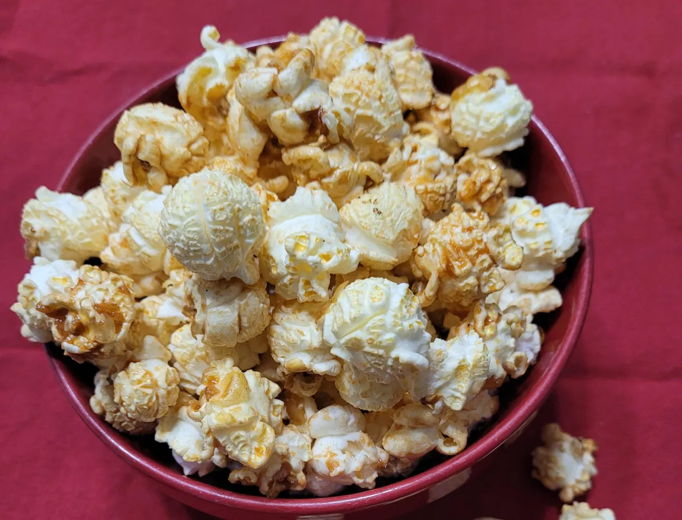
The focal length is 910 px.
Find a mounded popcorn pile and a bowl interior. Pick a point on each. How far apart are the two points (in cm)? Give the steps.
Mounded popcorn pile: at (306, 264), depth ≈ 23.1 cm
Bowl interior: at (432, 468), depth ≈ 24.7 cm
Gap across the image ≈ 6.5 cm
Depth gap = 24.7 − 23.1 = 1.6 cm
Distance = √(gap across the image² + depth gap²) = √(6.5² + 1.6²) = 6.7 cm
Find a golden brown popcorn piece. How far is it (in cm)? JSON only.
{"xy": [91, 315], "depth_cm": 23.7}
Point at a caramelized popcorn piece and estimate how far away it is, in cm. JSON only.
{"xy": [211, 82], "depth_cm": 27.1}
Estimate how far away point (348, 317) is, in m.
0.22
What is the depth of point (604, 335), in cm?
33.7
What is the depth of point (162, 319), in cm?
25.6
